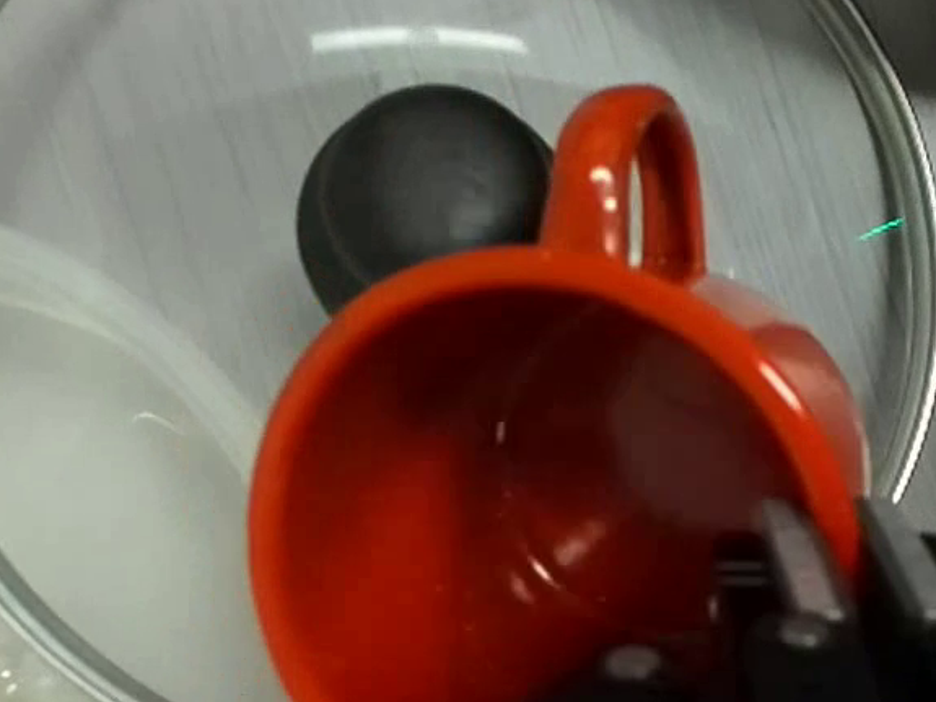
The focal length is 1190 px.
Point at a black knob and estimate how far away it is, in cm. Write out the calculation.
Location: (428, 173)
Edge pixels: (299, 225), (541, 138)
Span in pixels = √((541 − 299)² + (225 − 138)²) = 257 px
True span ≈ 5.7 cm
Depth = focal length × true span / span in pixels = 1190 × 5.7 / 257 = 26.4 cm
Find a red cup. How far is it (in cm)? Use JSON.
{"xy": [551, 412], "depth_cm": 22.1}
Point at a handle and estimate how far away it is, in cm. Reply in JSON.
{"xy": [624, 132], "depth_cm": 18.0}
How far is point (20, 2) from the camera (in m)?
0.336
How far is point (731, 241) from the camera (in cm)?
31.8
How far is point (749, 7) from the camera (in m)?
0.312
